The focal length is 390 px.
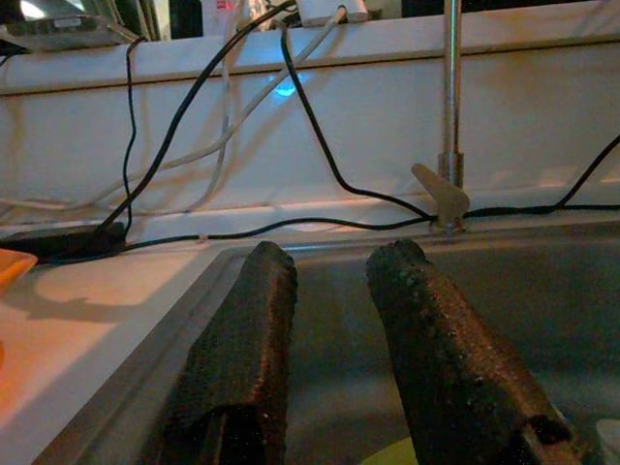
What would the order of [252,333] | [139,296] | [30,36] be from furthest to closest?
1. [30,36]
2. [139,296]
3. [252,333]

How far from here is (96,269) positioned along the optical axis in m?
0.42

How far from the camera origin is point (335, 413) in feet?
1.28

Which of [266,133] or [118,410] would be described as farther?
[266,133]

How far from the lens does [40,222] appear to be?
19.47 inches

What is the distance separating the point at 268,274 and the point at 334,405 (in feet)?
1.16

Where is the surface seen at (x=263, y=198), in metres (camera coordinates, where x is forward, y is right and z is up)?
(0.494, -0.055, 0.039)

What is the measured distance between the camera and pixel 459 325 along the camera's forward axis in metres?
0.07

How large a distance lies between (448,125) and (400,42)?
0.10 meters

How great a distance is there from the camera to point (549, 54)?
0.44 metres

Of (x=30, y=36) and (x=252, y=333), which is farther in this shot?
(x=30, y=36)

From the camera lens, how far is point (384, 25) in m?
0.42

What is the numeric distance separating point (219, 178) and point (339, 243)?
0.17m

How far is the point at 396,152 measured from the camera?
1.543ft

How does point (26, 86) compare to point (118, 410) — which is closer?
point (118, 410)

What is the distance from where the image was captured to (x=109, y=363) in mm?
228

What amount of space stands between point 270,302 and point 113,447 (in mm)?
133

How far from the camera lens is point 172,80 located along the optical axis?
44.9cm

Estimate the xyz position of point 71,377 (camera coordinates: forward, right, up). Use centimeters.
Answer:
(21.8, -13.2, -8.4)

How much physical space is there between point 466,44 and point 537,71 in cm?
10.1

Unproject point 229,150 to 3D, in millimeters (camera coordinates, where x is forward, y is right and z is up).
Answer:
(474, -94, 95)

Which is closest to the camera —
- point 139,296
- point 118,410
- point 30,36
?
point 118,410

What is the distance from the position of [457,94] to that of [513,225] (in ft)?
0.54
